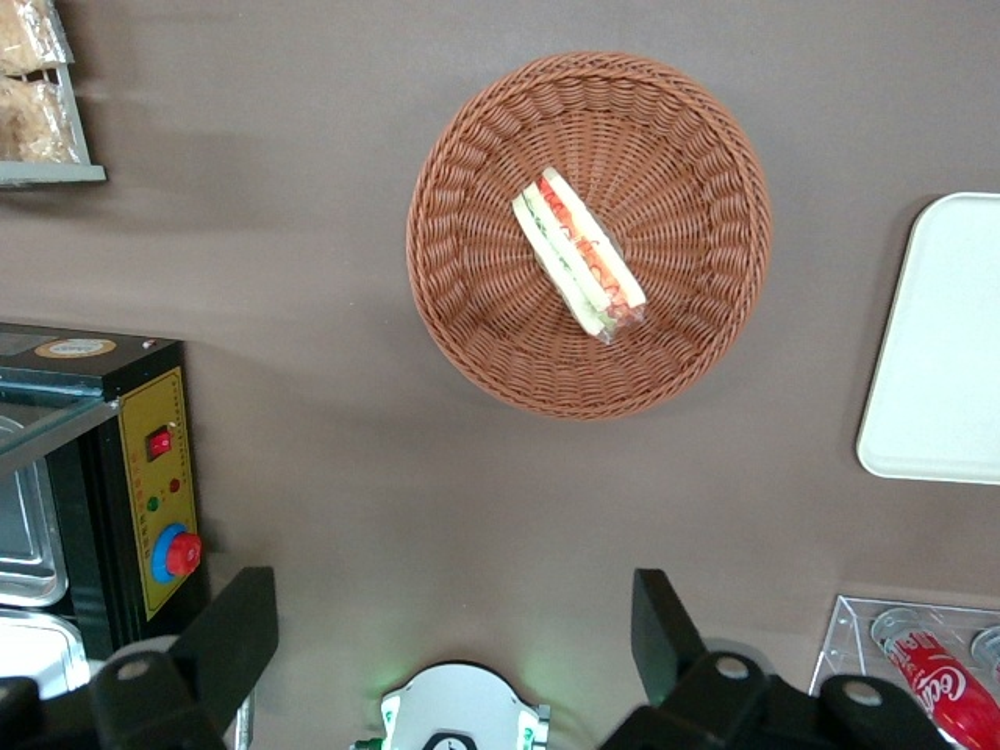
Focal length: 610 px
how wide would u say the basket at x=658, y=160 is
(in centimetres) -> 29.0 cm
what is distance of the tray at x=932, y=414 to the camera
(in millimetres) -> 573 mm
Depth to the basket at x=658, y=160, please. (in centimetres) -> 50.6 cm
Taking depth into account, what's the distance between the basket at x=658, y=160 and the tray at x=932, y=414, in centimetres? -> 35.9 cm
